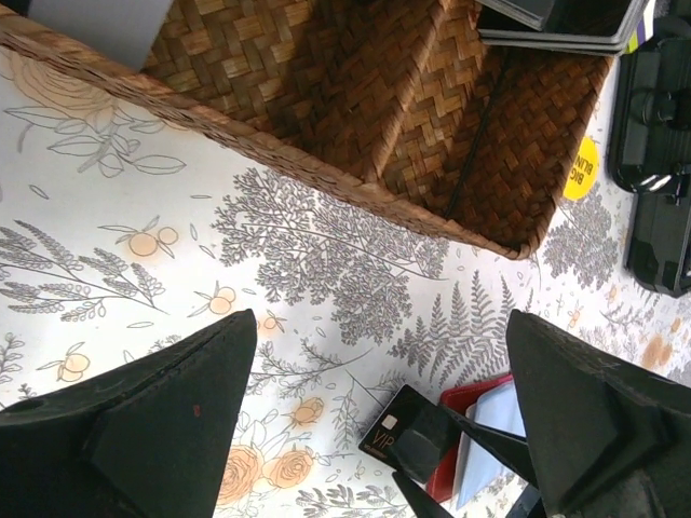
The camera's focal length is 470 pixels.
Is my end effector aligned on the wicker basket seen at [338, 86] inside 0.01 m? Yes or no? No
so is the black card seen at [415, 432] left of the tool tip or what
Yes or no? No
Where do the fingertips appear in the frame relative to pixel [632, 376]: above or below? Above
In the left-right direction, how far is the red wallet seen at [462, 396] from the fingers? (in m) 0.058 to the right
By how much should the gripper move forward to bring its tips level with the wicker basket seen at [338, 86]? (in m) 0.122
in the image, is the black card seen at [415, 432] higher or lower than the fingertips Lower
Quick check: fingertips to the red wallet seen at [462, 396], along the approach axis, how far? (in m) 0.071
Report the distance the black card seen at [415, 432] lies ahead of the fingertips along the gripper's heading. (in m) 0.039
